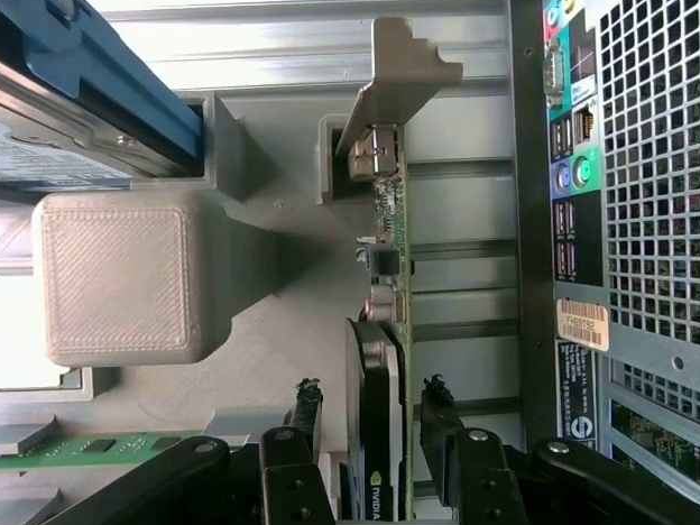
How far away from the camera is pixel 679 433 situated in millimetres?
143

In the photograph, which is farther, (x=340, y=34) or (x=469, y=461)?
(x=340, y=34)

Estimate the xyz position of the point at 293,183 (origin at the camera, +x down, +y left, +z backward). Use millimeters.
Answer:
(-38, 27, -211)

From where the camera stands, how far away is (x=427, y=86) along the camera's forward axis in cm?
9.4

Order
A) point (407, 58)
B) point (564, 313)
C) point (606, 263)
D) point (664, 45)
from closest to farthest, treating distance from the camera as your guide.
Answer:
point (407, 58)
point (664, 45)
point (606, 263)
point (564, 313)

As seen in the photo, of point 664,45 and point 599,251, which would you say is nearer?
point 664,45

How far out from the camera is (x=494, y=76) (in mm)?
214

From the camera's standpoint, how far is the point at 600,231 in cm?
16.4

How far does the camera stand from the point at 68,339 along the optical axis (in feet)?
0.228

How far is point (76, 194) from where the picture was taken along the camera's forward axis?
0.233ft

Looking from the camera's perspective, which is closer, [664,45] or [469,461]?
[469,461]

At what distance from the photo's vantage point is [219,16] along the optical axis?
8.33 inches

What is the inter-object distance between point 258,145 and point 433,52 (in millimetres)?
137

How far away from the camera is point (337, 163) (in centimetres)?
18.1

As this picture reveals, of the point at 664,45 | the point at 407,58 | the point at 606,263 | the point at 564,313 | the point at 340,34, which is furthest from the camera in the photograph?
the point at 340,34

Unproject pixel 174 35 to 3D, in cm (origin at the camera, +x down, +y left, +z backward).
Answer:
(-10.9, 8.4, -21.1)

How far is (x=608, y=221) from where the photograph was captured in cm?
15.9

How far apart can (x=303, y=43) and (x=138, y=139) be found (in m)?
0.119

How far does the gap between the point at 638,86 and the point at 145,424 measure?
244 millimetres

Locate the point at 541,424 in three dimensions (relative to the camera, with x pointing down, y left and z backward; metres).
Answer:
(0.076, -0.090, -0.205)

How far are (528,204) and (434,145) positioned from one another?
0.053m

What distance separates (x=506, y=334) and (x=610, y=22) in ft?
0.447

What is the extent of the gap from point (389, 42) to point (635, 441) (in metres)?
0.184
